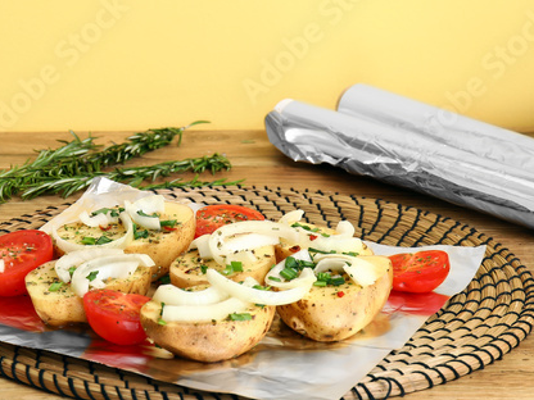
Physically, the halved potato at pixel <144, 241> is about 88 millimeters in length.
Measured from the camera, the farther of the rosemary sprig at pixel <82, 164> and the halved potato at pixel <144, 241> is the rosemary sprig.
From the viewpoint of this photo, the woven rattan mat at pixel <399, 372> is 926 millimeters away.
